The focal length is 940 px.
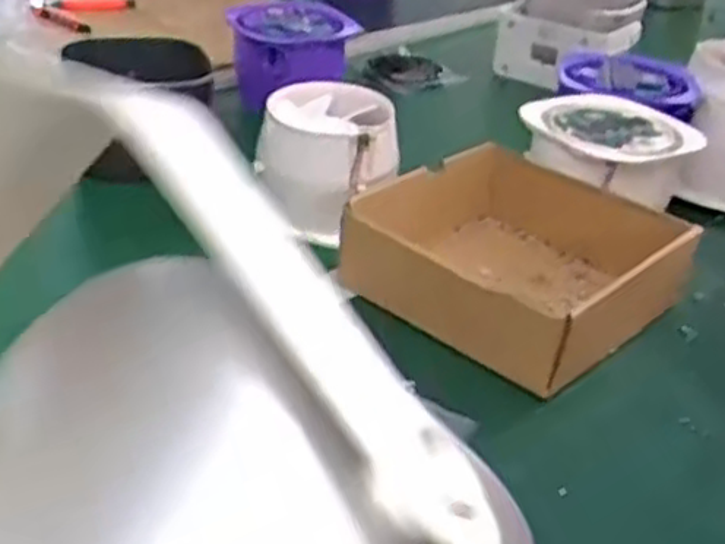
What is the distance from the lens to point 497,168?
0.795 m

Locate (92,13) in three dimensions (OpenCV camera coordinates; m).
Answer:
(-0.361, -0.345, 1.243)

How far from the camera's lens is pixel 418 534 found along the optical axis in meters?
0.170

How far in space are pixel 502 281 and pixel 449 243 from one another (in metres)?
0.073

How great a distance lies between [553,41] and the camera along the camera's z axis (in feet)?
3.940

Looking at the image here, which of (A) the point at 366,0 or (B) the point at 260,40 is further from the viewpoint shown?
(A) the point at 366,0

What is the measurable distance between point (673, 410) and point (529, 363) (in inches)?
4.09

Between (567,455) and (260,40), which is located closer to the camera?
(567,455)

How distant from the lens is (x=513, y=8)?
3.929 feet

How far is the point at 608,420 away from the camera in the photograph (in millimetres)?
615

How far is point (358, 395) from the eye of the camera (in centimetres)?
17.9

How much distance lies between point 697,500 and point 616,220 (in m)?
0.252

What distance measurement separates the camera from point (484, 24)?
1.196 metres

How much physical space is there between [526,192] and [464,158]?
63mm

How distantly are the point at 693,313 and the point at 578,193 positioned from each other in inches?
5.11

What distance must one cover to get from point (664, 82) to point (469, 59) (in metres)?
0.330

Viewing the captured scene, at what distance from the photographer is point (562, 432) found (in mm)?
605

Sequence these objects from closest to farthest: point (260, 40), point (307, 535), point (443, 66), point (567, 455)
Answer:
point (307, 535)
point (567, 455)
point (260, 40)
point (443, 66)

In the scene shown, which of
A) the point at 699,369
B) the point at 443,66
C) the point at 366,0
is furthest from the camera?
the point at 366,0

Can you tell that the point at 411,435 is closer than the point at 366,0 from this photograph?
Yes

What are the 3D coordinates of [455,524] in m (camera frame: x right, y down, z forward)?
(0.017, 0.047, 0.174)

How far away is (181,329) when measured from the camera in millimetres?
189

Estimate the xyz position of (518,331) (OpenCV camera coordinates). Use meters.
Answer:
(0.103, 0.039, 0.625)
